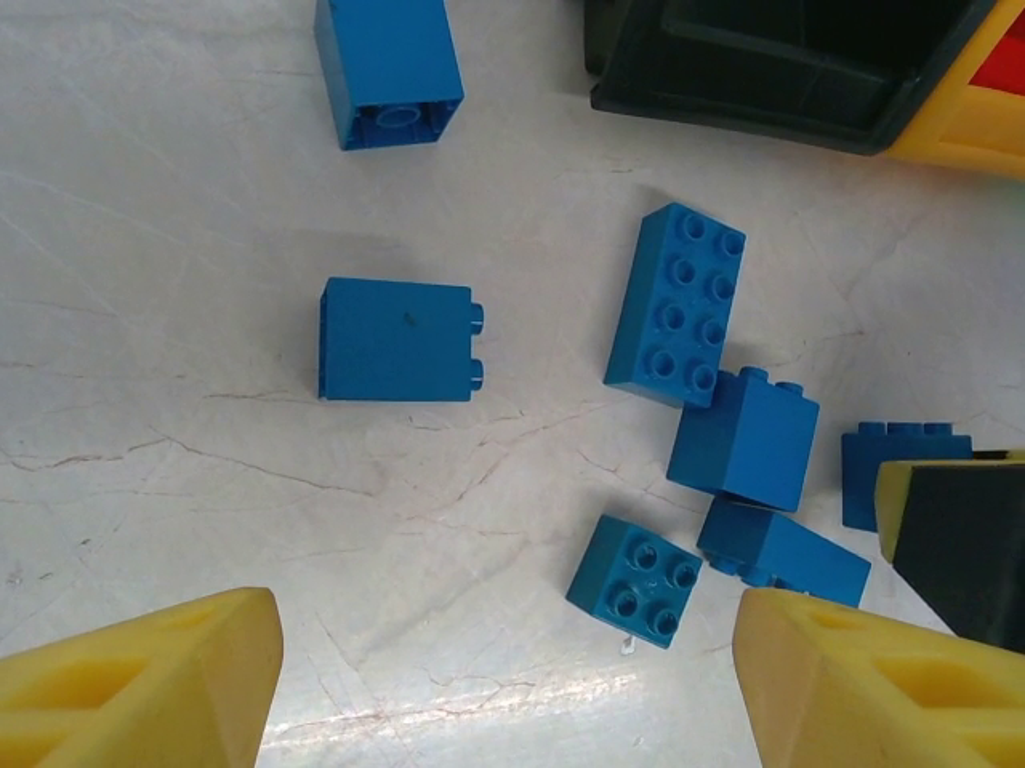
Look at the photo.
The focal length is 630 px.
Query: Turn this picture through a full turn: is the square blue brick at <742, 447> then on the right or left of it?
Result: Right
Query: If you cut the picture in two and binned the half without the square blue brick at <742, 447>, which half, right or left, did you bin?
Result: Left
